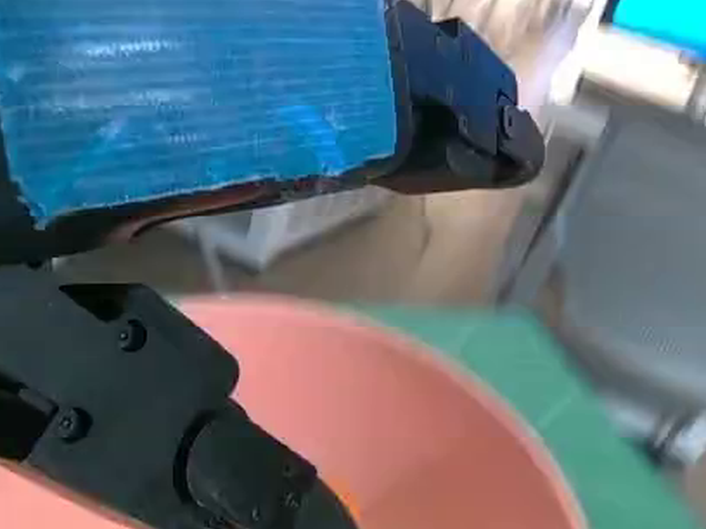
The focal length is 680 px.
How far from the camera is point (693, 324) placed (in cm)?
101.0

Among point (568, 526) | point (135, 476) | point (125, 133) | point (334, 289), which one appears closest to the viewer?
point (125, 133)

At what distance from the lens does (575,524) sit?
0.795ft

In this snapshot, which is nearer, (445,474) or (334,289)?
(445,474)

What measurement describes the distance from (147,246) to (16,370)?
1667mm

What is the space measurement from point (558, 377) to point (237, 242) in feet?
4.372

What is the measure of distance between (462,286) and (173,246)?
0.790 meters

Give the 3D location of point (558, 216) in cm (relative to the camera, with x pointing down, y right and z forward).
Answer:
(-7.7, 33.3, 108.0)

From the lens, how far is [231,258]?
5.715ft

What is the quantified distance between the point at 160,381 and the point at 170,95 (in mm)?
39

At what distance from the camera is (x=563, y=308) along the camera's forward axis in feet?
3.721

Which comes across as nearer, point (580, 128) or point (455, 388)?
point (455, 388)

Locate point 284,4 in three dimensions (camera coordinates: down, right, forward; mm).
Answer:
(-26, -7, 70)

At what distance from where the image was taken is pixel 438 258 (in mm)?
2035

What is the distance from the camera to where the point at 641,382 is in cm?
109.0

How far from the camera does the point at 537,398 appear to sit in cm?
46.5

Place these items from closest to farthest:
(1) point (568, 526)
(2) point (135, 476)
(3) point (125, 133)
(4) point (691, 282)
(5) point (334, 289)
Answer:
(3) point (125, 133) < (2) point (135, 476) < (1) point (568, 526) < (4) point (691, 282) < (5) point (334, 289)

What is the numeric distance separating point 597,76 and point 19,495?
112.8cm

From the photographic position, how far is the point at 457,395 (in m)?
0.295

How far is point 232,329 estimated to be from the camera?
0.292m

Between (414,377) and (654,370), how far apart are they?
2.968 feet

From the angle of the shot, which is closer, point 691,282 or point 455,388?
point 455,388

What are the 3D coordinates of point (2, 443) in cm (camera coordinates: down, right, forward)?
(2.0, -3.8, 7.6)
